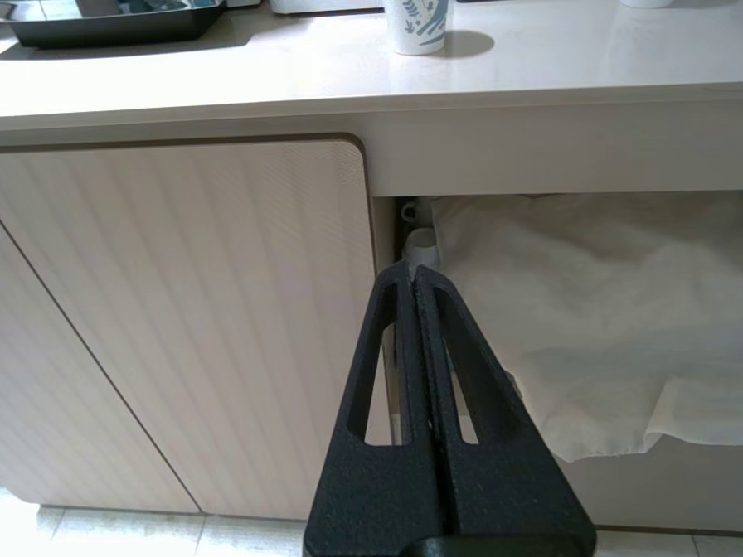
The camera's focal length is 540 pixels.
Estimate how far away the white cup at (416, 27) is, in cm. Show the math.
True span ~ 5.4 cm
Edges: (387, 27), (444, 27)
Span in the image = 444 - 387 = 57 px
Depth = focal length * true span / span in the image = 540 * 5.4 / 57 = 51.2 cm
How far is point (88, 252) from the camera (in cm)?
61.0
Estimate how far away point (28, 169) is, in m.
0.54
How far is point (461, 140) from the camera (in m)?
0.49
